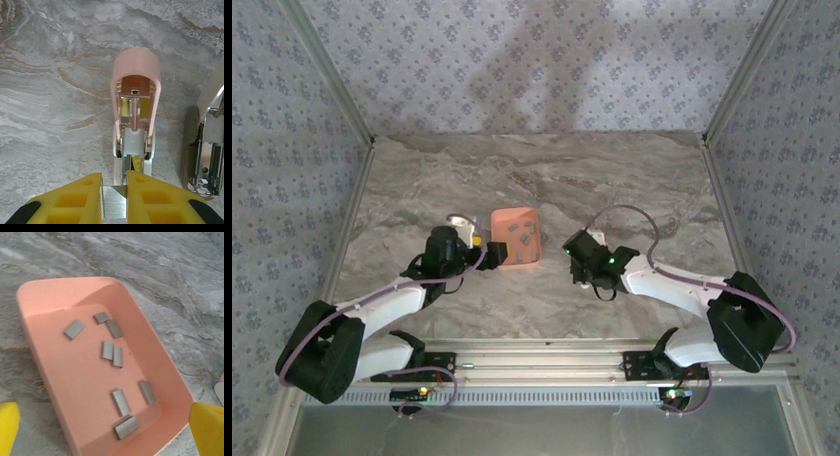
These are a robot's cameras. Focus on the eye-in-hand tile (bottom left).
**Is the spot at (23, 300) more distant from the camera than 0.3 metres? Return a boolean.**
false

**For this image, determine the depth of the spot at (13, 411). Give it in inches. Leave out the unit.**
3.4

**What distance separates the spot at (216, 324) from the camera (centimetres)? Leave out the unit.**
38.7

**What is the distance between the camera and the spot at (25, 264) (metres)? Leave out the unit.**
0.228

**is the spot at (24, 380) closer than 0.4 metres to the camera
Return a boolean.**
true

